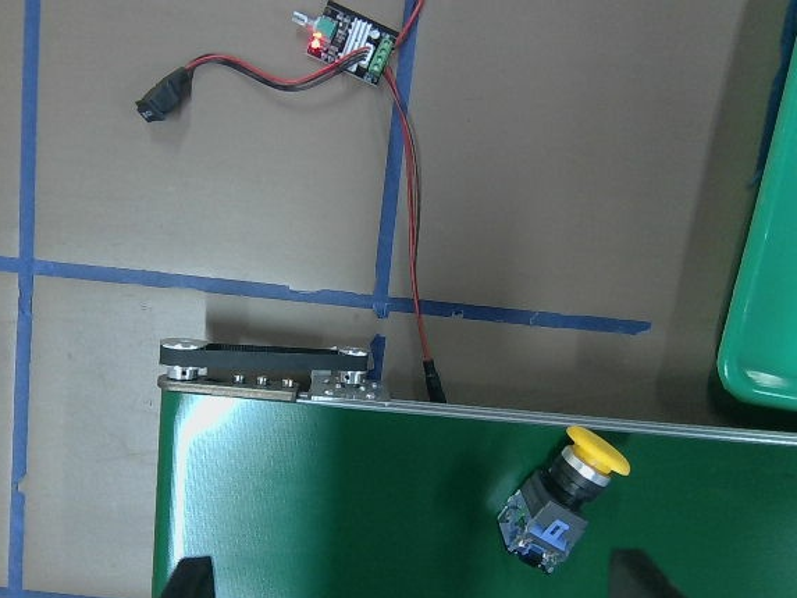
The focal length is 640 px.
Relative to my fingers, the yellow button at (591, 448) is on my right.
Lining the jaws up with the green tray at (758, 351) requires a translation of 10 in right and 1 in up.
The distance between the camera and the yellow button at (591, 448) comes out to 14 in.
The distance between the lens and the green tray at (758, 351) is 17 in.
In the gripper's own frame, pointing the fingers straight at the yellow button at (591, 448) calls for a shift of 4 in right and 1 in down.
